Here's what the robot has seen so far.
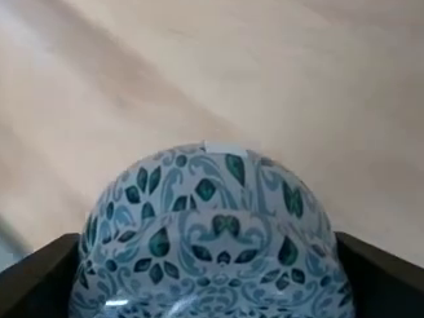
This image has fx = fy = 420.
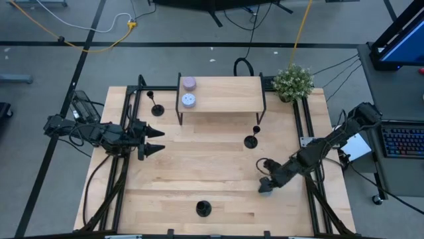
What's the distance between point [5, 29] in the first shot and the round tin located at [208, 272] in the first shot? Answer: around 21.7 centimetres
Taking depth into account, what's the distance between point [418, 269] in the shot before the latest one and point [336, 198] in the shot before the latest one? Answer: around 6.3 centimetres
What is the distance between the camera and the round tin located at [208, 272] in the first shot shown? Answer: around 7.8 centimetres
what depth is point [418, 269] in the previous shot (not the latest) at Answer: around 8.6 centimetres
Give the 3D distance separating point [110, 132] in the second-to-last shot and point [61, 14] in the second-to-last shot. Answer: around 6.2 centimetres
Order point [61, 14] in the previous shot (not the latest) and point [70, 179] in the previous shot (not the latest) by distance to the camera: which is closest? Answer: point [61, 14] in the previous shot (not the latest)
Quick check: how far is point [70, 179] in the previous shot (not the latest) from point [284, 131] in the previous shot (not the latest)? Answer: around 14.8 centimetres
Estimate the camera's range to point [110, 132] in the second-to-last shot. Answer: around 20.8 centimetres
